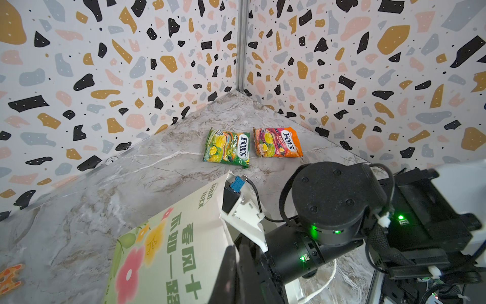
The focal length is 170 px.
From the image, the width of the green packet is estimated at 14 cm.
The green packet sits 55 cm from the camera.
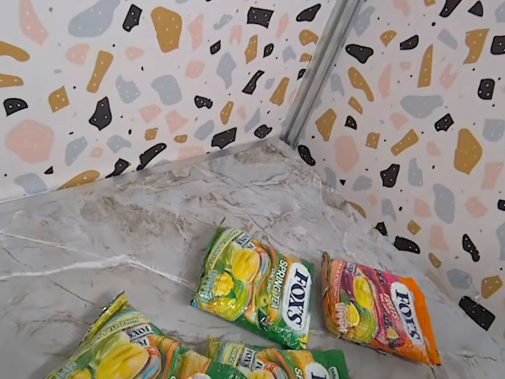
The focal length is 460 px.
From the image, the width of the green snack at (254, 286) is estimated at 14 cm.
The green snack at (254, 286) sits 55 cm from the camera.
